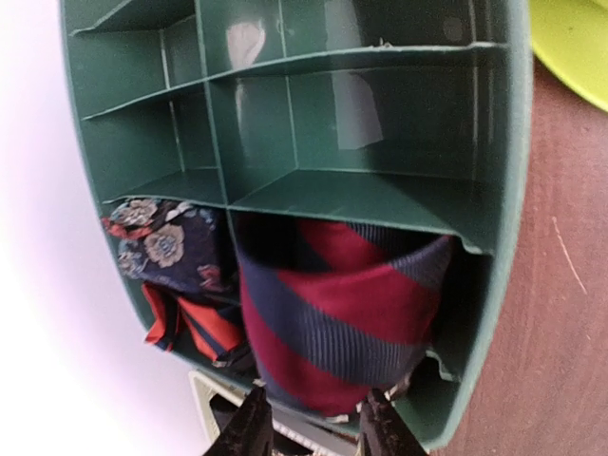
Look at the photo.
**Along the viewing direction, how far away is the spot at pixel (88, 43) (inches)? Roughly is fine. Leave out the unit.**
6

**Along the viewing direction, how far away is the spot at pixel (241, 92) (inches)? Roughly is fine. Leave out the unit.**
6

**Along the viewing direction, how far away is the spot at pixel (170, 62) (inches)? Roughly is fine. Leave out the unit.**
8

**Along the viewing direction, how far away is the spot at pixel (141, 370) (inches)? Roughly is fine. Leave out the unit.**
12

